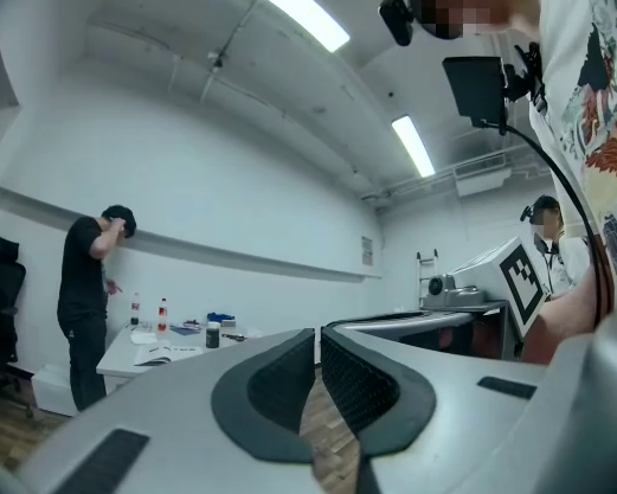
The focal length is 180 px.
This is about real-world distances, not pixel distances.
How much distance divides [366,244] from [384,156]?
1574 mm

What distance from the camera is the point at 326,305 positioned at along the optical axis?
256.5 centimetres

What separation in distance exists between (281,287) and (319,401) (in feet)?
4.29

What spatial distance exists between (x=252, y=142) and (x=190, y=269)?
1582mm

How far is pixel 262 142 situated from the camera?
2.01m

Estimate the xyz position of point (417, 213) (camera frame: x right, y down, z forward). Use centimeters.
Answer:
(217.3, -64.9, 321.9)

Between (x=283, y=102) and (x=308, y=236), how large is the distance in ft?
5.52

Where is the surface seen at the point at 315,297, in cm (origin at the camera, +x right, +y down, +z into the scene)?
(9.8, 70.8, 244.6)

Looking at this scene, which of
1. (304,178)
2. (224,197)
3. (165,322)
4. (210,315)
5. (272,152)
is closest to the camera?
(165,322)

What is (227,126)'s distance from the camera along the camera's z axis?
1.72 m

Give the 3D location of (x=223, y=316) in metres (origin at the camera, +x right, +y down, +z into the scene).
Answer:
(-0.788, 0.652, 1.532)

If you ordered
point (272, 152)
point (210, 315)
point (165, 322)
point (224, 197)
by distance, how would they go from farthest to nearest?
point (272, 152) → point (224, 197) → point (210, 315) → point (165, 322)

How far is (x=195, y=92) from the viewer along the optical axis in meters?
1.42

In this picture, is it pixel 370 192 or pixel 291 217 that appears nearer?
pixel 291 217

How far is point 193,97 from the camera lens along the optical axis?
56.60 inches

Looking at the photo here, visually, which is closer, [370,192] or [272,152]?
[272,152]

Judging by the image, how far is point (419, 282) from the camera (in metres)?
2.95

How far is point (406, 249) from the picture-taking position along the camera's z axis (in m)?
3.30

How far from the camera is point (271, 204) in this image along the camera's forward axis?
201.7cm

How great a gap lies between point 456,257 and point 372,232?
1.64m

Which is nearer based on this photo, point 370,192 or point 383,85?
point 383,85

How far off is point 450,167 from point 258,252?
2.96m

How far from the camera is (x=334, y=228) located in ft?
8.86
